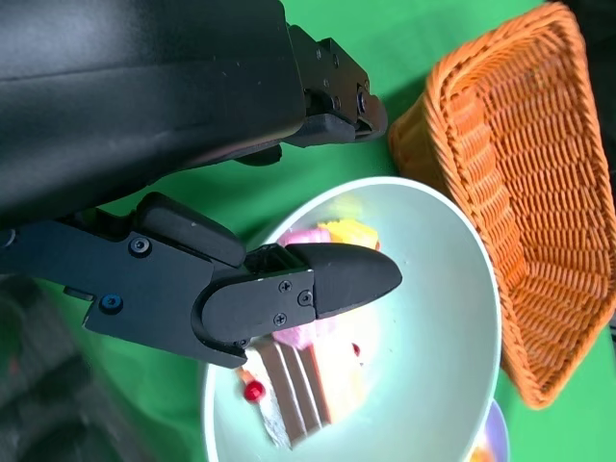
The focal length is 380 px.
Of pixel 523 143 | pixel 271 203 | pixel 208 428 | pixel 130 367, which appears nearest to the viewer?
pixel 208 428

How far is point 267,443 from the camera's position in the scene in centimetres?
23.8

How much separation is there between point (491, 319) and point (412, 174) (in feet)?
0.416

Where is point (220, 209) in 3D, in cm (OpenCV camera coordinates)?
(-6.2, -1.5, 25.0)

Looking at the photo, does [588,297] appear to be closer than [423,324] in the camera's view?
No

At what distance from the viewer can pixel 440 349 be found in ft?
0.933

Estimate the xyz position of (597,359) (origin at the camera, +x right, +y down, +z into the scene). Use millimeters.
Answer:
(411, 186, 542)

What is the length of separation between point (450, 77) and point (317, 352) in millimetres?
195

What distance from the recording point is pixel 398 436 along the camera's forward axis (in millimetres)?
270

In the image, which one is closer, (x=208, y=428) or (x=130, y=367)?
(x=208, y=428)

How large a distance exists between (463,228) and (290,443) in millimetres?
179

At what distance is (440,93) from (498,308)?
14.8 centimetres

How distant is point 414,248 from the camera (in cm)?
27.2

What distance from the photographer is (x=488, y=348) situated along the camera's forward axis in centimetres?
26.0

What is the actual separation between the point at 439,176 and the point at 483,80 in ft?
0.510

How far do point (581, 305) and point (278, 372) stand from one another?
32.3 cm

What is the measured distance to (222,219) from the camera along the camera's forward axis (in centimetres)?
25.1

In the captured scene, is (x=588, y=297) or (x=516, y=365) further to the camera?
(x=588, y=297)

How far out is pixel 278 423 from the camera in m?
0.242

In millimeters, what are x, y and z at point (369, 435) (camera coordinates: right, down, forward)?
(40, 149, 275)

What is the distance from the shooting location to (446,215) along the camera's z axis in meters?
0.235

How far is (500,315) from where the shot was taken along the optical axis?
0.259 meters

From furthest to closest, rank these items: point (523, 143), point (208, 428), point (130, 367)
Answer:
1. point (523, 143)
2. point (130, 367)
3. point (208, 428)
